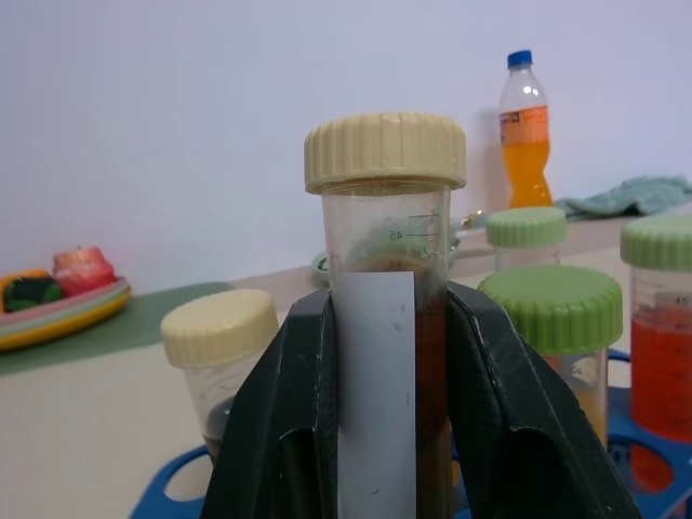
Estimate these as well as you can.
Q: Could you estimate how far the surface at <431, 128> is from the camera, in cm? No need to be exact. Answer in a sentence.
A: The z-distance from the camera to the surface at <431, 128> is 8 centimetres.
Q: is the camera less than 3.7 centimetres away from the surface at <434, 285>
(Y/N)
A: N.
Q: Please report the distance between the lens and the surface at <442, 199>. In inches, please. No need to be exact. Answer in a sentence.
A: The camera is separated from the surface at <442, 199> by 3 inches.
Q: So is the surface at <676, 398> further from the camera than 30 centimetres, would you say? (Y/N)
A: N.
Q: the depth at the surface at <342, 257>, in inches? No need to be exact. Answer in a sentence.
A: The surface at <342, 257> is at a depth of 3 inches.
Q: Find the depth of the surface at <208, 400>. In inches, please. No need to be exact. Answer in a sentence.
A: The surface at <208, 400> has a depth from the camera of 5 inches.
